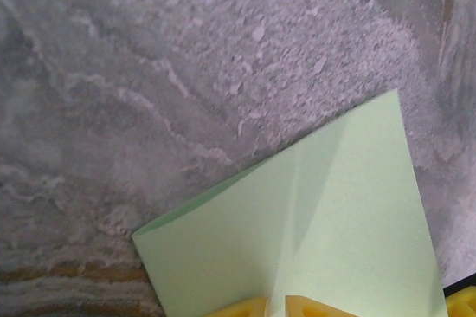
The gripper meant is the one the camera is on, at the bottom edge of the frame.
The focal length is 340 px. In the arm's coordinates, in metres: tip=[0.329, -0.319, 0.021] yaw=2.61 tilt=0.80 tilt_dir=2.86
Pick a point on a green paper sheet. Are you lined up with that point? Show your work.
Green paper sheet: at (322, 223)
Where the gripper would land if it went straight down: (262, 306)
Offset right in the image ~ 0.023 m
Offset up in the image ~ 0.020 m
Image right, in the arm's axes = (cos(yaw), sin(yaw)) = (cos(2.61), sin(2.61)) = (-0.862, 0.507)
Image up, in the arm's axes = (-sin(yaw), cos(yaw)) = (-0.507, -0.862)
Move = offset right * image right + offset up * image up = 0.023 * (-0.862, 0.507) + 0.020 * (-0.507, -0.862) = (-0.030, -0.006) m
Goal = tip + move = (0.329, -0.319) + (-0.030, -0.006) = (0.299, -0.325) m
Length of the move = sqrt((-0.030)**2 + (-0.006)**2) = 0.031 m
Lined up (within 0.02 m)? 0.031 >= 0.02, so no
